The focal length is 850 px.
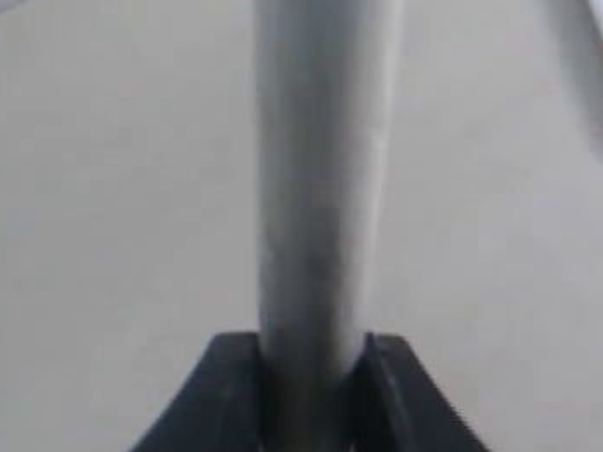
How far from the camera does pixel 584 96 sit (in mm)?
385

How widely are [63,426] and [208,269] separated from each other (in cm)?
8.8

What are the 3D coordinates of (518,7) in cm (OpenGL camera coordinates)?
(10.6, 10.7, -41.1)

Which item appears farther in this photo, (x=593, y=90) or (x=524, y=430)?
(x=593, y=90)

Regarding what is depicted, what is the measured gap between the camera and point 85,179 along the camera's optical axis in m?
0.412

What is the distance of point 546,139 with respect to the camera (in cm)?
38.0

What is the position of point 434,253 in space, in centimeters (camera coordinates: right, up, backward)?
(5.7, -1.2, -36.7)

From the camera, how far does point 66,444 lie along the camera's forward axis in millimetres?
360

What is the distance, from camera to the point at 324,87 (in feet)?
0.254

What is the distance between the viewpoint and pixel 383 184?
384 millimetres

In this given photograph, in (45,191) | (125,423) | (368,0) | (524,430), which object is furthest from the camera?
(45,191)

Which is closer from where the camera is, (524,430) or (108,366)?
(524,430)

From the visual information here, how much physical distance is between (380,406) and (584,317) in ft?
0.890

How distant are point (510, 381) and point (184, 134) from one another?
0.189 metres

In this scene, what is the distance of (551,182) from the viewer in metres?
0.371

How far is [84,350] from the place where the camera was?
1.233 feet

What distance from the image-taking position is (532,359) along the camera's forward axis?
34.3cm

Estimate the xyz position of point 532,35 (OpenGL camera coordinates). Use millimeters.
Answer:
(111, 91, -402)

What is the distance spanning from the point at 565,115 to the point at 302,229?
321 millimetres

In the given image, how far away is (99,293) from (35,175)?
75 mm

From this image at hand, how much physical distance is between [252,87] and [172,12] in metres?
0.071

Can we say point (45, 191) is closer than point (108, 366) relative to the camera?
No

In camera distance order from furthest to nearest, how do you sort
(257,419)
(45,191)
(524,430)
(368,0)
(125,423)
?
(45,191), (125,423), (524,430), (257,419), (368,0)
